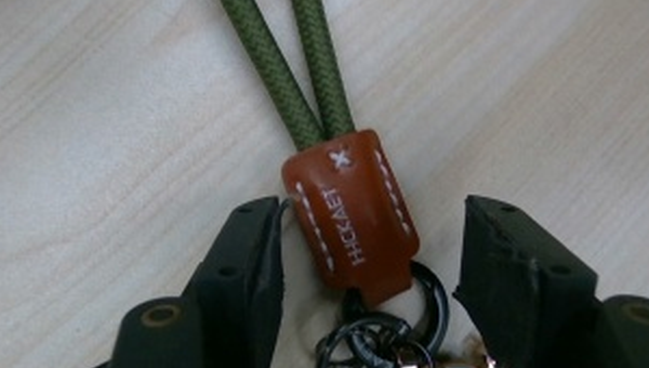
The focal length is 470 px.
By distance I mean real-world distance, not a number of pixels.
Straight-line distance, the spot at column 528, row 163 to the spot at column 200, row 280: 9 centimetres.
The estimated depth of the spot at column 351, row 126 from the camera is 11 centimetres.
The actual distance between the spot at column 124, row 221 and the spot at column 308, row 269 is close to 5 centimetres.
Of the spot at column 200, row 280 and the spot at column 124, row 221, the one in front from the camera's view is the spot at column 200, row 280.
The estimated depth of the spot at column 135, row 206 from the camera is 11 centimetres.
